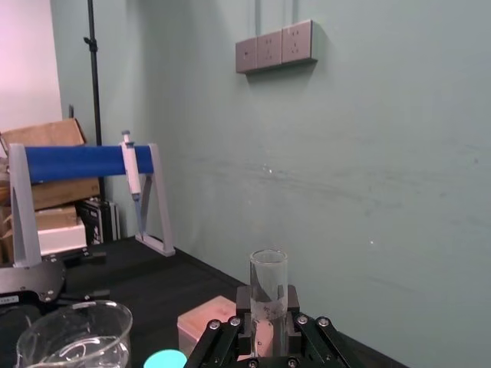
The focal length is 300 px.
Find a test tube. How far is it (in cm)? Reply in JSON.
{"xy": [270, 337], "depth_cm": 14.6}
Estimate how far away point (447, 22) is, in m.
0.558
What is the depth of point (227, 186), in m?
1.061
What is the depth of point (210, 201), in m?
1.142
